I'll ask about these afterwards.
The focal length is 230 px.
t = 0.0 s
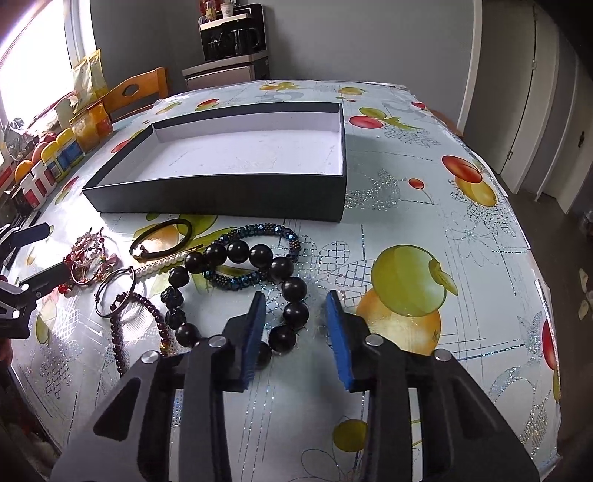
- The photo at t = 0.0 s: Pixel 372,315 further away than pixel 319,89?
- no
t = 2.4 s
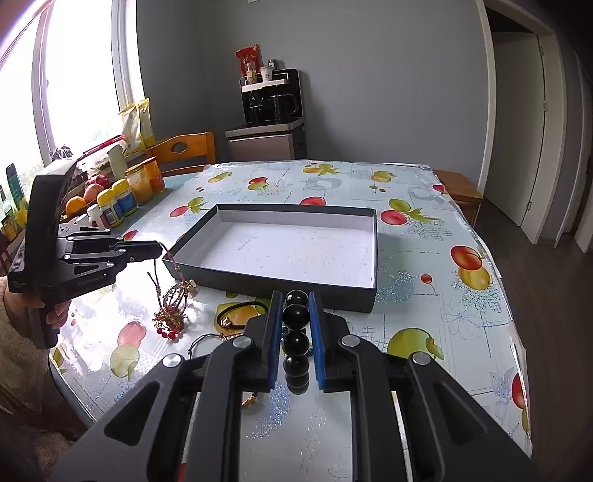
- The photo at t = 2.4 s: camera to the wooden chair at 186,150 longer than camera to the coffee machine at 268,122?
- no
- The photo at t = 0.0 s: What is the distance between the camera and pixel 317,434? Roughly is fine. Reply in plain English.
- That's 0.08m.
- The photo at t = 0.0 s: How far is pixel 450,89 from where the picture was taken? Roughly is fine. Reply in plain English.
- Maybe 0.95m.
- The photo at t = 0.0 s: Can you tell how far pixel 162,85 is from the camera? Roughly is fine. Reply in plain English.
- 0.57m, roughly.
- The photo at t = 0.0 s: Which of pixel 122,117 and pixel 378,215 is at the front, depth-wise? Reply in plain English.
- Closer: pixel 378,215
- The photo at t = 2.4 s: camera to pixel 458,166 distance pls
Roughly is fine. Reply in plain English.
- The camera is 1.20m from pixel 458,166.
